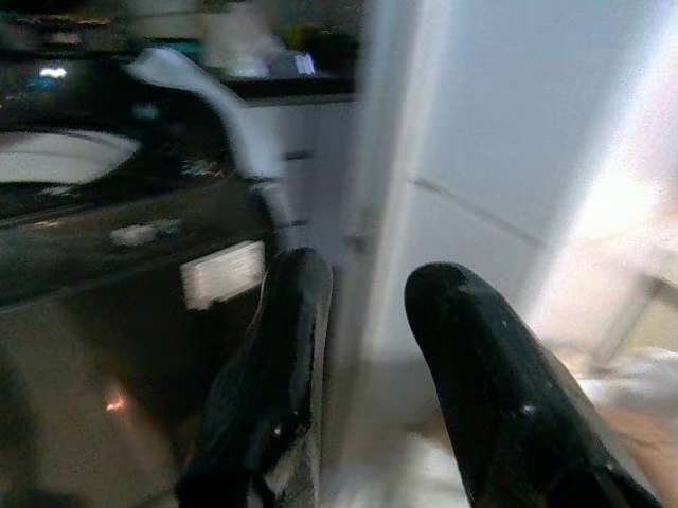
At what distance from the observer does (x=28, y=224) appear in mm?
274

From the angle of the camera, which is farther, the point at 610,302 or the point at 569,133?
the point at 610,302

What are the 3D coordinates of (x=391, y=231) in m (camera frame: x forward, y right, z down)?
(0.362, 0.046, -0.013)

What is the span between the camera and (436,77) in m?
0.297

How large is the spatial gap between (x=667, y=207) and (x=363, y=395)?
31.2 cm

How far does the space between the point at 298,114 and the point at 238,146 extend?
0.660m

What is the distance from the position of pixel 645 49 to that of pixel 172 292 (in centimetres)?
34.4

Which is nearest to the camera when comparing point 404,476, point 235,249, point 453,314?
point 453,314

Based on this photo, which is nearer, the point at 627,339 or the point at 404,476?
the point at 404,476

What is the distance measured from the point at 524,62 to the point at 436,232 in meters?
0.129

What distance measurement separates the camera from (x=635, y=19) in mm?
203

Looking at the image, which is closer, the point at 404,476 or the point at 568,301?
the point at 404,476

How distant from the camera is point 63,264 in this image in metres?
0.294

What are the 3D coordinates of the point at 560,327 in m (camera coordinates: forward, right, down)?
(0.317, 0.166, 0.059)

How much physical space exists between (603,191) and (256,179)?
24.7 cm

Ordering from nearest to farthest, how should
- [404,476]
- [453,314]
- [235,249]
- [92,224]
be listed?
[453,314]
[404,476]
[92,224]
[235,249]

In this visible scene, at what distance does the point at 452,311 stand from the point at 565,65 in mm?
214

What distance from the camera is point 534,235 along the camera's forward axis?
0.871 ft

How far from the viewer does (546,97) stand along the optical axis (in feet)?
0.793

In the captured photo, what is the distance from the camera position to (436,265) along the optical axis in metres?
0.100

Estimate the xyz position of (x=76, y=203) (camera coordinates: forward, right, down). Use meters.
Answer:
(0.299, -0.179, -0.030)

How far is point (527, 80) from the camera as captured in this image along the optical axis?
0.816ft

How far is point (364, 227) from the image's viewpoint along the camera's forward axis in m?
0.382
